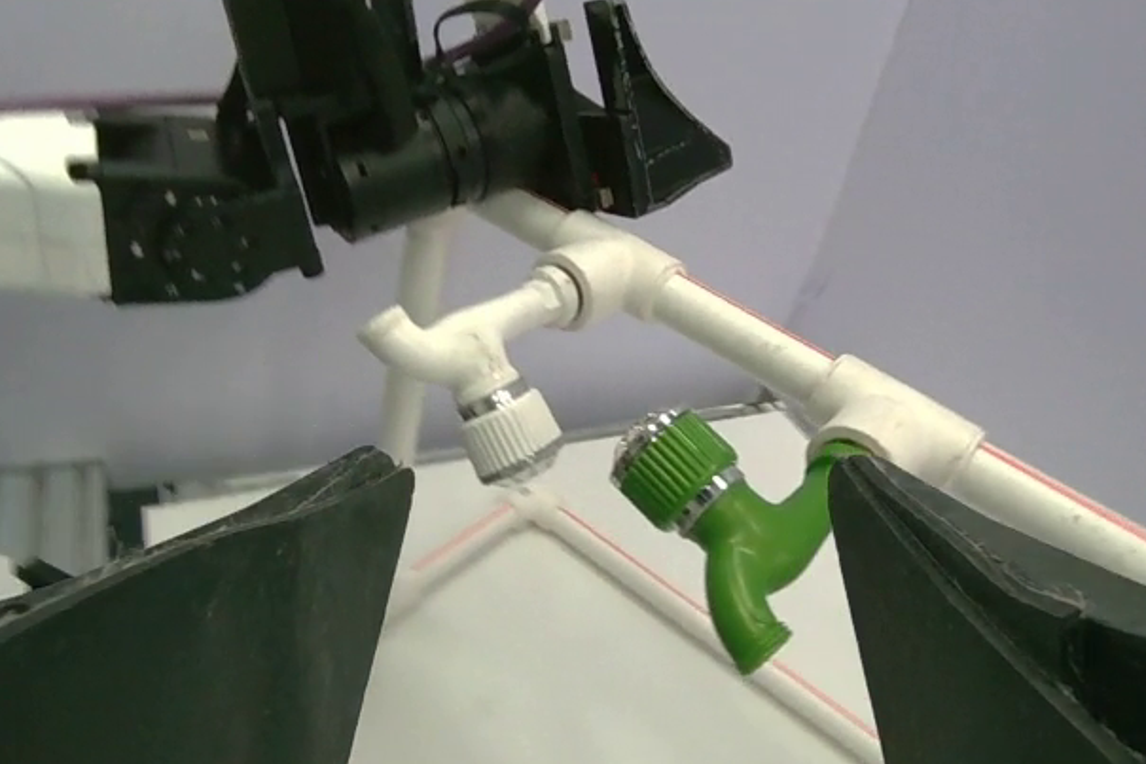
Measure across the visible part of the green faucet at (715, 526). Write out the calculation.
Physical span ≈ 6.6 cm
Edge pixels: (618, 488), (809, 563)
Span in pixels = √((809 - 618)² + (563 - 488)²) = 205 px
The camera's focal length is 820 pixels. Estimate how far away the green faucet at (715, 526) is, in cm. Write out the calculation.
Depth = focal length · physical span / span in pixels = 820 · 6.6 / 205 = 26.4 cm
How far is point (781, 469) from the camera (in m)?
0.940
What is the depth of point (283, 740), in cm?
9.6
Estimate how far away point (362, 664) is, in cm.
12.6
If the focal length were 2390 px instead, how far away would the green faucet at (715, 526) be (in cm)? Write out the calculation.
Depth = focal length · physical span / span in pixels = 2390 · 6.6 / 205 = 76.9 cm
